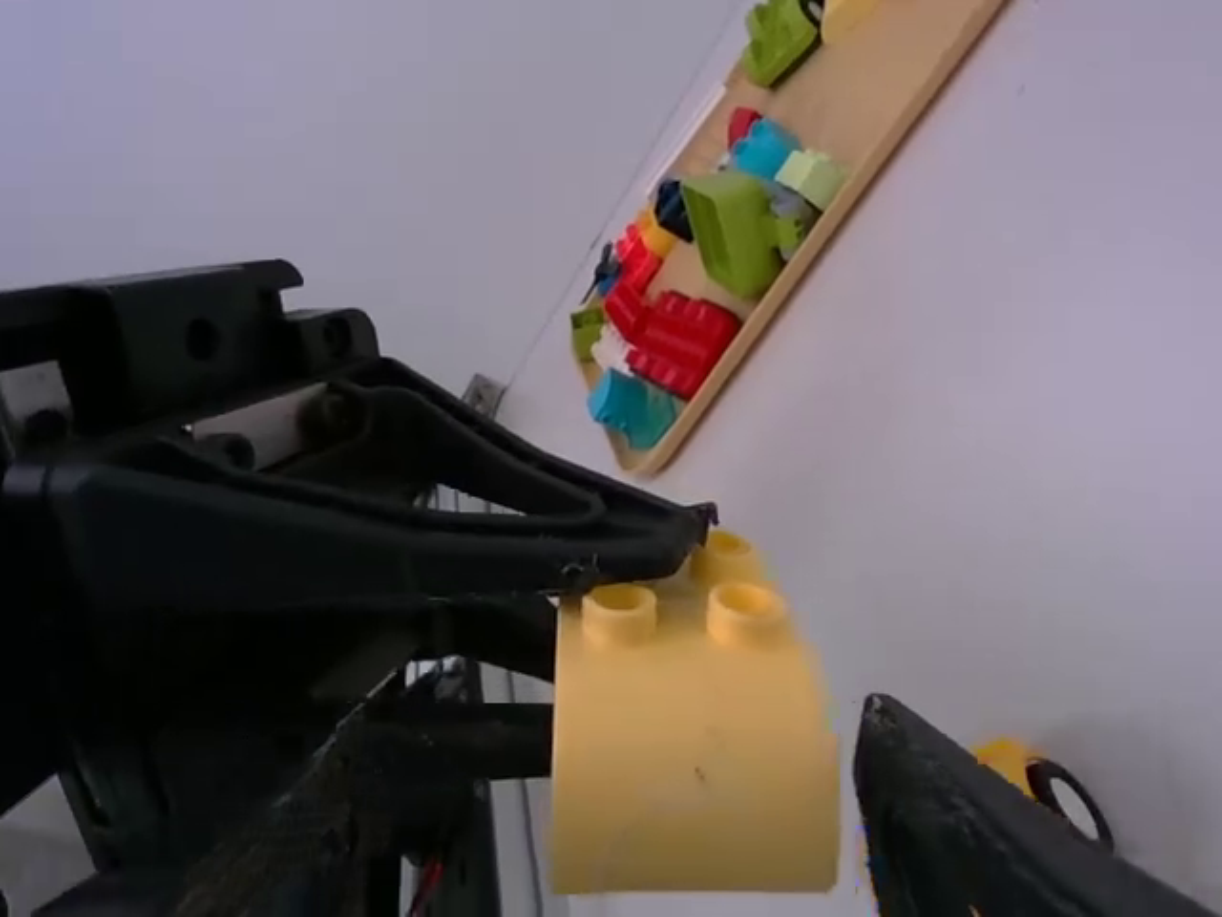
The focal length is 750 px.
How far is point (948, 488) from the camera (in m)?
0.288
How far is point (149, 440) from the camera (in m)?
0.108
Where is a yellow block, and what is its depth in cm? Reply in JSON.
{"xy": [695, 772], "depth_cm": 8.0}
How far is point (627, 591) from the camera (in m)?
0.095
